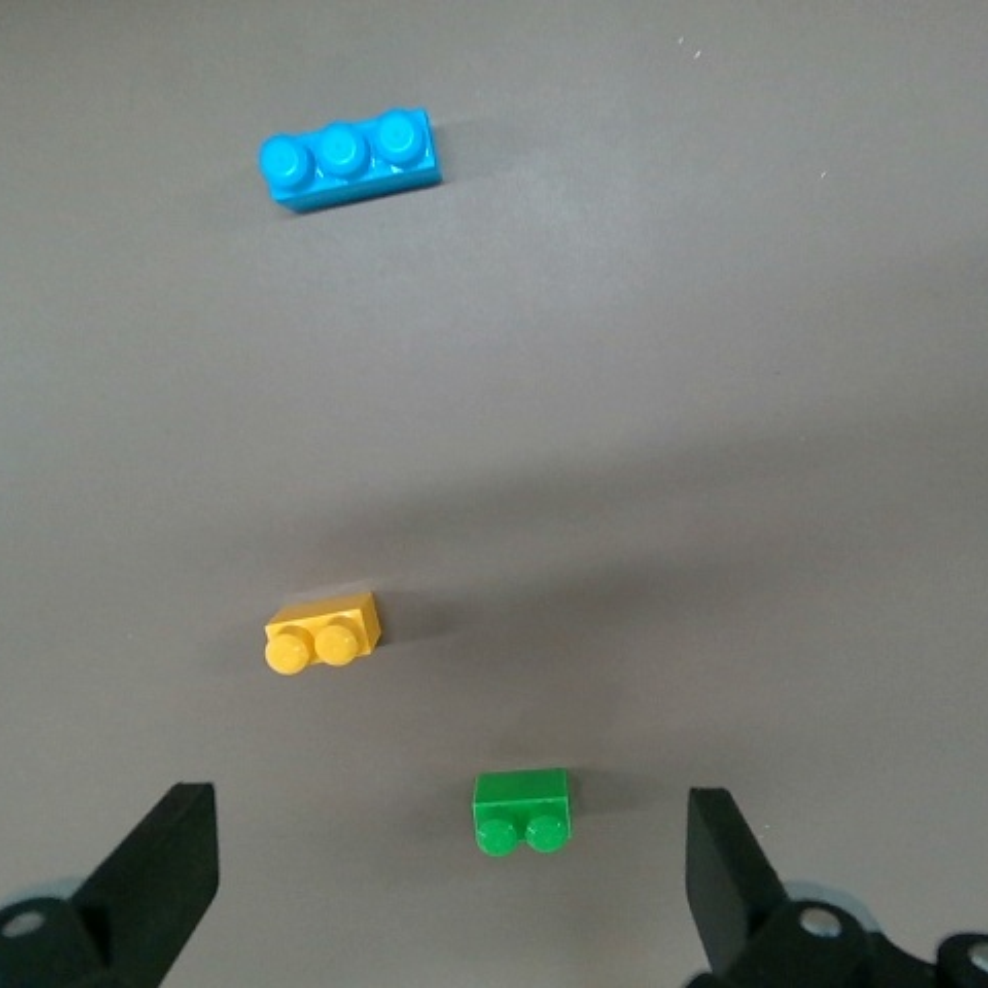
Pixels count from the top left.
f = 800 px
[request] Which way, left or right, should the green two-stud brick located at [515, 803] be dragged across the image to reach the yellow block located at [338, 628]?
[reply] left
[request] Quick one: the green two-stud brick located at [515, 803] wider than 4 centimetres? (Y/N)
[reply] Y
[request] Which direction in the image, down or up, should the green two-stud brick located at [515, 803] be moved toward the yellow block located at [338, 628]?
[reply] up
